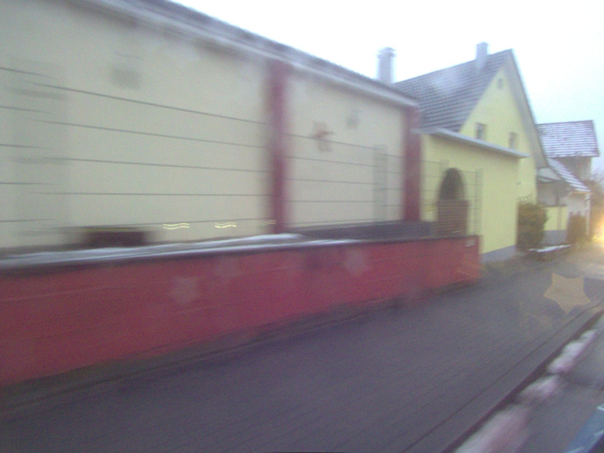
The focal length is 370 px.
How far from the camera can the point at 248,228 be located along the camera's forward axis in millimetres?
6150

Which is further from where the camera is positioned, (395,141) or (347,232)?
(395,141)

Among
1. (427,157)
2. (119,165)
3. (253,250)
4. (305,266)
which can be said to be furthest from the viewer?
(427,157)

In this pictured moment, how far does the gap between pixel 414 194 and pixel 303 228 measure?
3497 millimetres

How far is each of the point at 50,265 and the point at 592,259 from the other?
56.8 feet

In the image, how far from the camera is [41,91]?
8.80ft

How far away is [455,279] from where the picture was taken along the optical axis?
284 inches

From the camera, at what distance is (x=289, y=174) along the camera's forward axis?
638 cm

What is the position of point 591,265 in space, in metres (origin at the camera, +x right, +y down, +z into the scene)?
(9.67, 1.25, 12.37)

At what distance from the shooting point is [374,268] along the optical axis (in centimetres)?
544

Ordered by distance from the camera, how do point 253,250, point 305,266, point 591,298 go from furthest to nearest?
point 591,298 > point 305,266 > point 253,250

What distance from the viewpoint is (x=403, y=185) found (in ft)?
30.0

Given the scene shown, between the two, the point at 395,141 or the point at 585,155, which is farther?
the point at 585,155

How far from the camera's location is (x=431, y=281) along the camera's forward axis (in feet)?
21.6

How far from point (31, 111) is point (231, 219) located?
9.22 feet

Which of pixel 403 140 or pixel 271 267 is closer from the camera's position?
pixel 271 267

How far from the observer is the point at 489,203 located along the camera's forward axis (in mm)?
11906

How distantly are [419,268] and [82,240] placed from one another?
4946mm

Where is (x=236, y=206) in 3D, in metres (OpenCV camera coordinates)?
(-1.05, -0.30, 5.99)

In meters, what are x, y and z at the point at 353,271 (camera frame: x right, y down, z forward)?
(0.71, 0.59, 5.10)

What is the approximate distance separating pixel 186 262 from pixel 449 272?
5304 millimetres

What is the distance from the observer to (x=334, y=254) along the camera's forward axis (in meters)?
4.87

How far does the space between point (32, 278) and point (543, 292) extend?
27.1ft
